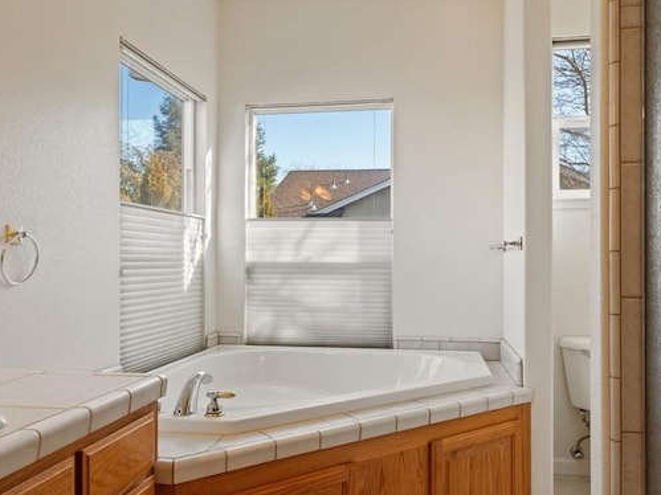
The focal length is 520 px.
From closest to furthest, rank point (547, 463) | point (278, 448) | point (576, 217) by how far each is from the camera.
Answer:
point (278, 448), point (547, 463), point (576, 217)

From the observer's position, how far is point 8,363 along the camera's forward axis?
1.65 metres

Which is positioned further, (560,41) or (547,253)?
(560,41)

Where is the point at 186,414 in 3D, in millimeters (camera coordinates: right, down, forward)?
(-491, 570, 1779)

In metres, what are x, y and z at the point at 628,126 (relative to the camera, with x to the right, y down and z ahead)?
(0.68, -0.27, 1.18)

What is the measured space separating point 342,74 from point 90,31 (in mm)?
1540

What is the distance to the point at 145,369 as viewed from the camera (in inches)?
99.4

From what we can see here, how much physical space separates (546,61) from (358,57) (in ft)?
4.05

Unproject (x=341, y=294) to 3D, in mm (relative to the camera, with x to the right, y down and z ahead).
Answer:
(66, 291, 3231)

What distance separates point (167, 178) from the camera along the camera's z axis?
9.40 feet

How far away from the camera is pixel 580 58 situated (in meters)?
3.03

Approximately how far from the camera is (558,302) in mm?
2947

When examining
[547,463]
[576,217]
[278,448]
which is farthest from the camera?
[576,217]

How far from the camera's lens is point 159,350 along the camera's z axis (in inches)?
104

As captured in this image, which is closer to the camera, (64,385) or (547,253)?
(64,385)

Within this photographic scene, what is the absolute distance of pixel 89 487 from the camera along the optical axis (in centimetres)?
107

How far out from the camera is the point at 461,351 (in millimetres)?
2998

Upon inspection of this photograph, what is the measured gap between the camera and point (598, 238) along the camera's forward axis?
124 cm

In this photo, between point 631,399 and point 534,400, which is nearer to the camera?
point 631,399

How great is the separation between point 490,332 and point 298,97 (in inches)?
72.6

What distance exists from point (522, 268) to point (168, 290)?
177 cm

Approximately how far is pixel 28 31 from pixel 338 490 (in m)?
1.82

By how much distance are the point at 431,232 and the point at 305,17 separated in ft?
5.09
